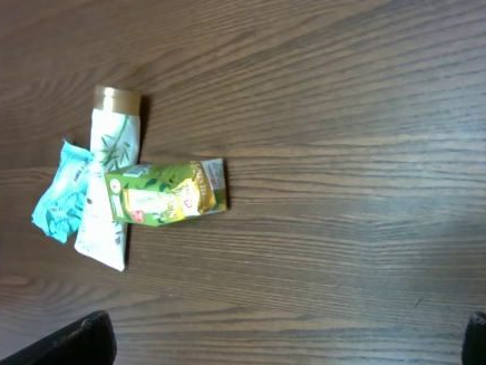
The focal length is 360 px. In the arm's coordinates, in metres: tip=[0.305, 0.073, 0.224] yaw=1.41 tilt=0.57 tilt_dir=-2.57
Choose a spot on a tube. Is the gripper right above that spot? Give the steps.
Tube: at (100, 243)
Spot straight below the gripper: (396, 237)
Offset right in the picture ≈ -0.344 m
Offset up in the picture ≈ -0.024 m
Picture right, in the arm's axes = (cos(yaw), sin(yaw)) = (cos(1.41), sin(1.41)) = (0.160, 0.987)
Picture up, in the arm's axes = (-sin(yaw), cos(yaw)) = (-0.987, 0.160)
Move = offset right * picture right + offset up * picture up = -0.344 * (0.160, 0.987) + (-0.024) * (-0.987, 0.160) = (-0.031, -0.343) m
New position = tip + move = (0.305, 0.073) + (-0.031, -0.343) = (0.274, -0.270) m
Length of the move = sqrt((-0.031)^2 + (-0.343)^2) = 0.344 m
Lined up (within 0.02 m)? 0.344 >= 0.02, so no
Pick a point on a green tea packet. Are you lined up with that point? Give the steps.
Green tea packet: at (162, 194)
Spot straight below the gripper: (396, 237)
Offset right in the picture ≈ -0.218 m
Offset up in the picture ≈ 0.035 m
Picture right, in the arm's axes = (cos(yaw), sin(yaw)) = (cos(1.41), sin(1.41)) = (0.160, 0.987)
Picture up, in the arm's axes = (-sin(yaw), cos(yaw)) = (-0.987, 0.160)
Move = offset right * picture right + offset up * picture up = -0.218 * (0.160, 0.987) + 0.035 * (-0.987, 0.160) = (-0.069, -0.210) m
New position = tip + move = (0.305, 0.073) + (-0.069, -0.210) = (0.236, -0.137) m
Length of the move = sqrt((-0.069)^2 + (-0.210)^2) = 0.221 m
Lined up (within 0.02 m)? 0.221 >= 0.02, so no
